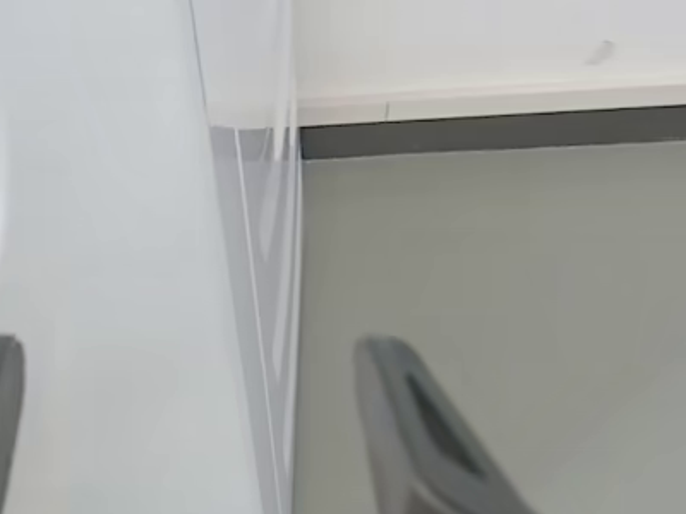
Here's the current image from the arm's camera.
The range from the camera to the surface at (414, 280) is 84.5 cm.
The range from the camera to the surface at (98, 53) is 25.7 cm.
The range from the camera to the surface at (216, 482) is 41.1 cm.
